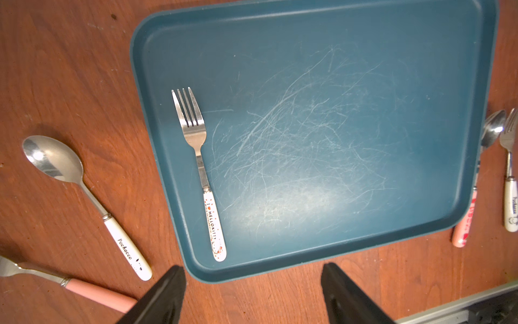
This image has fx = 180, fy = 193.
Operator: Straight-line check: does the fork located at [199, 168] lie more than 10 inches from the fingertips? Return JSON.
Robot: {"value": false}
Operator: Which side of the frame should the white-handled steel spoon located at [84, 190] be slid toward to align with the gripper? Return JSON.
Robot: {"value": "right"}
